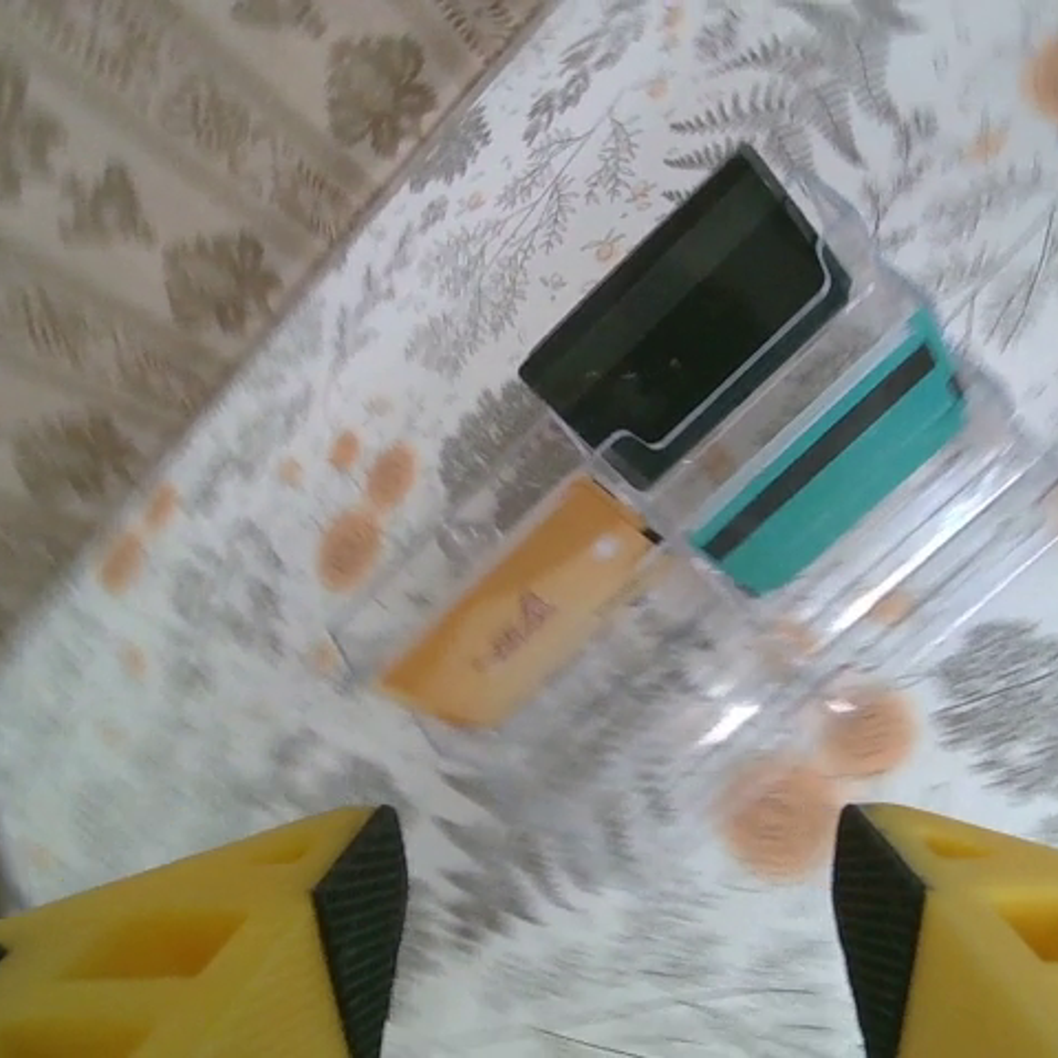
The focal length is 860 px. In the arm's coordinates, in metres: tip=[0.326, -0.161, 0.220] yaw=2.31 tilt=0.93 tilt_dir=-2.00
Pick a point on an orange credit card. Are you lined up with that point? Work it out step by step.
Orange credit card: at (516, 635)
Where the gripper would land if it went straight down: (931, 855)
Offset right in the picture: about -0.101 m
Offset up in the picture: about 0.065 m
Picture right, in the arm's axes = (cos(yaw), sin(yaw)) = (cos(2.31), sin(2.31)) = (-0.674, 0.739)
Picture up, in the arm's axes = (-sin(yaw), cos(yaw)) = (-0.739, -0.674)
Move = offset right * picture right + offset up * picture up = -0.101 * (-0.674, 0.739) + 0.065 * (-0.739, -0.674) = (0.020, -0.118) m
Goal = tip + move = (0.326, -0.161) + (0.020, -0.118) = (0.346, -0.279) m
Distance to move = sqrt(0.020^2 + (-0.118)^2) = 0.120 m
Lined up (within 0.02 m)? 0.120 >= 0.02, so no
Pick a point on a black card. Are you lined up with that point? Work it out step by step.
Black card: at (686, 320)
Where the gripper would land if it went straight down: (931, 855)
Offset right in the picture: about -0.030 m
Offset up in the picture: about 0.142 m
Picture right, in the arm's axes = (cos(yaw), sin(yaw)) = (cos(2.31), sin(2.31)) = (-0.674, 0.739)
Picture up, in the arm's axes = (-sin(yaw), cos(yaw)) = (-0.739, -0.674)
Move = offset right * picture right + offset up * picture up = -0.030 * (-0.674, 0.739) + 0.142 * (-0.739, -0.674) = (-0.085, -0.118) m
Goal = tip + move = (0.326, -0.161) + (-0.085, -0.118) = (0.241, -0.279) m
Distance to move = sqrt((-0.085)^2 + (-0.118)^2) = 0.145 m
Lined up (within 0.02 m)? 0.145 >= 0.02, so no
